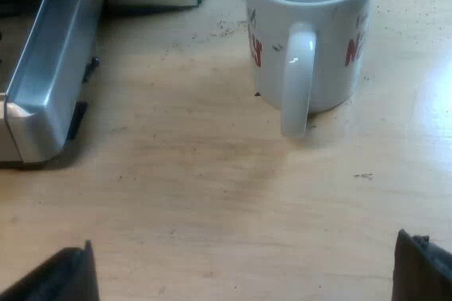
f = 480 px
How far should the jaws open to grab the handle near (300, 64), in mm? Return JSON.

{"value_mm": 16}

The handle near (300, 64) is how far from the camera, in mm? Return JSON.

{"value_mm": 274}

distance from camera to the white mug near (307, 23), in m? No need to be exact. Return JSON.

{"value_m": 0.28}

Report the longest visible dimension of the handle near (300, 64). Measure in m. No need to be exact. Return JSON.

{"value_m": 0.07}

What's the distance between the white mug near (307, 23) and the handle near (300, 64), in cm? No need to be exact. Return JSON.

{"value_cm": 3}

